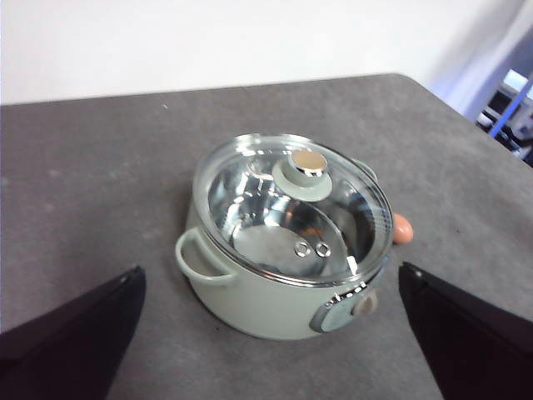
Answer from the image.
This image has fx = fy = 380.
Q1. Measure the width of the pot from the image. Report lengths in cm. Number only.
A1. 22.1

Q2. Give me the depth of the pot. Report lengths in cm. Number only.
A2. 38.5

